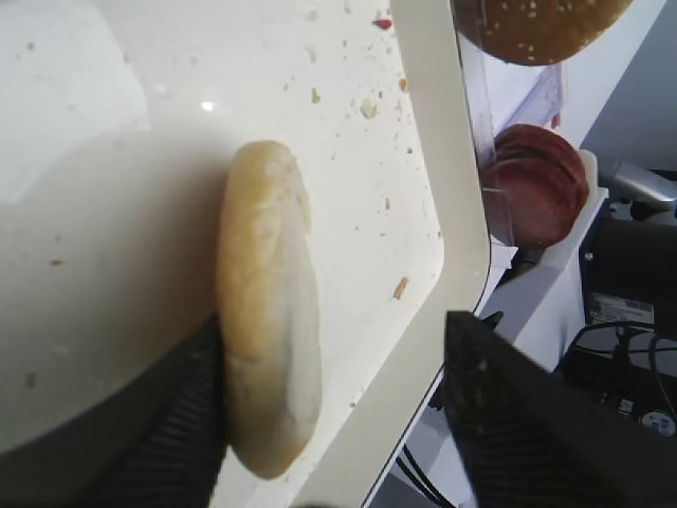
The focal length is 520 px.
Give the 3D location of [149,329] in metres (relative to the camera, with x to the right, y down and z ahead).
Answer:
(-0.056, 0.030, 0.154)

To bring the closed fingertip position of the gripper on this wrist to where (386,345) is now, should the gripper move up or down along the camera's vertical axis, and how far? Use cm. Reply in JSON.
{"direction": "down", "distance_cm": 3.1}

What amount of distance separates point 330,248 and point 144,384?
5.29 inches

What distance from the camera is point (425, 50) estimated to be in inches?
8.99

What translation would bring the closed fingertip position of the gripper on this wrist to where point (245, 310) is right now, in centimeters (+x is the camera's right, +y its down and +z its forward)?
(-2.0, -1.2, -1.7)

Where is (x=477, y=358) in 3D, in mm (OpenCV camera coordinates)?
(25, 23, 95)

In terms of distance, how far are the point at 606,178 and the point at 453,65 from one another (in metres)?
1.273

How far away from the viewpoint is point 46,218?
127 millimetres

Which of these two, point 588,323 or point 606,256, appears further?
point 588,323

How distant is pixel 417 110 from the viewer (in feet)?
0.812

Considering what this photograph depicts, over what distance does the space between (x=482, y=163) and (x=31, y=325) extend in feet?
0.683

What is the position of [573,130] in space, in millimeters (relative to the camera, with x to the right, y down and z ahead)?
(206, -87, 459)

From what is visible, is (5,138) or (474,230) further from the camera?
(474,230)

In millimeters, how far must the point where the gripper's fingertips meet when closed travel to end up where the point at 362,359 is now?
132

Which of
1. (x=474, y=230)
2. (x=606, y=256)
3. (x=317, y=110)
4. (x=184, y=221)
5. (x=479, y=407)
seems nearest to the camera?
(x=479, y=407)

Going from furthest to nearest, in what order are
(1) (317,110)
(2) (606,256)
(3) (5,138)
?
(2) (606,256) → (1) (317,110) → (3) (5,138)

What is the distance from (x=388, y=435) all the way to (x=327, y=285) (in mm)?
80

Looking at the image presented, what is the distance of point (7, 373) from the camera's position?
0.125 m

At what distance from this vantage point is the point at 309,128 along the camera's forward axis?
194 millimetres

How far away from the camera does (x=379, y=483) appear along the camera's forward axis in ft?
0.749

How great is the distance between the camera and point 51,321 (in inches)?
5.17

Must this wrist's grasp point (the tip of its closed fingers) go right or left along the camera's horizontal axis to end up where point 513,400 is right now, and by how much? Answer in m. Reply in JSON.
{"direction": "right", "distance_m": 0.026}

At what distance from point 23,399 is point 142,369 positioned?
3.2cm

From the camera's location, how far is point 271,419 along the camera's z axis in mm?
108

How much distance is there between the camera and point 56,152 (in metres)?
0.126

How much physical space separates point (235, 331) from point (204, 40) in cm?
9.3

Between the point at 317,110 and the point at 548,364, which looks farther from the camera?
the point at 548,364
